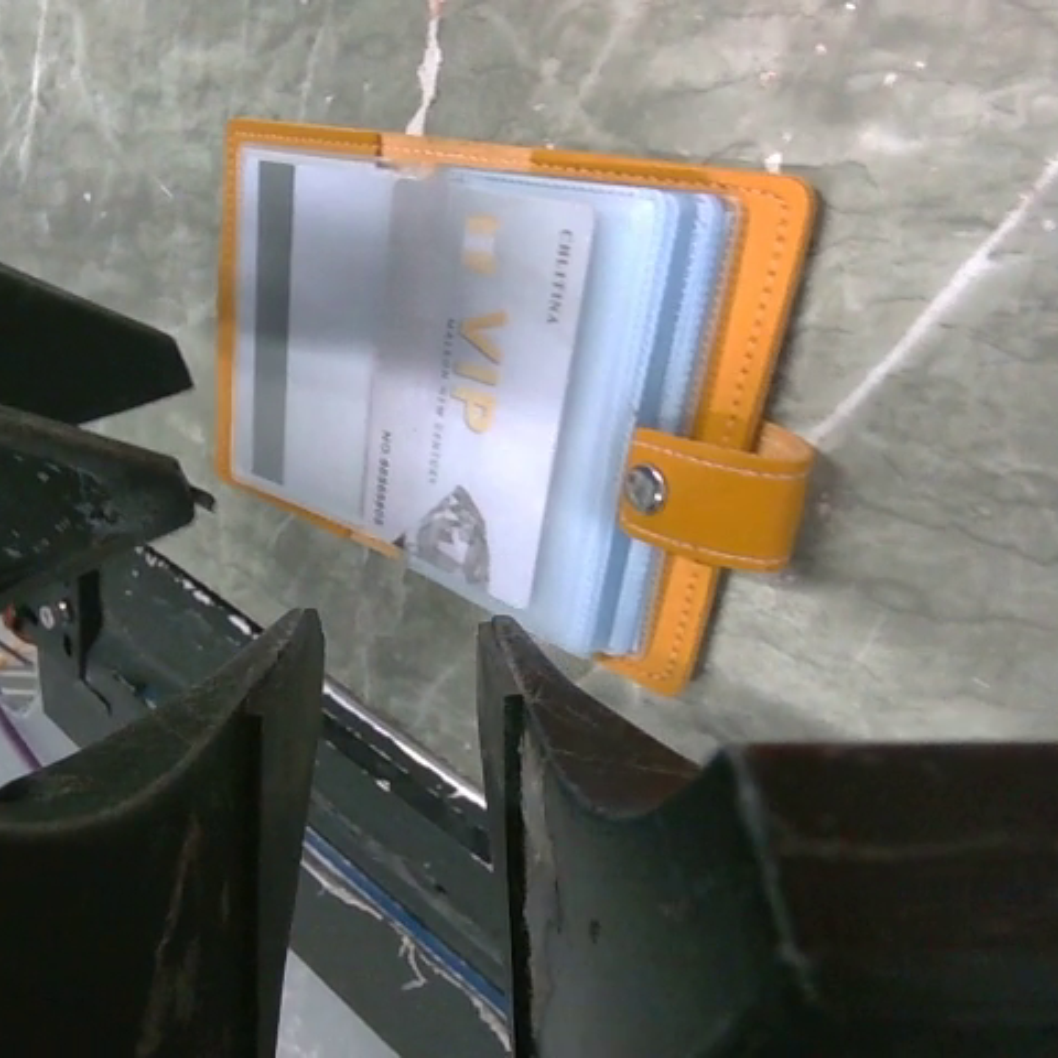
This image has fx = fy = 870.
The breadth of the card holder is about 9.9 centimeters.
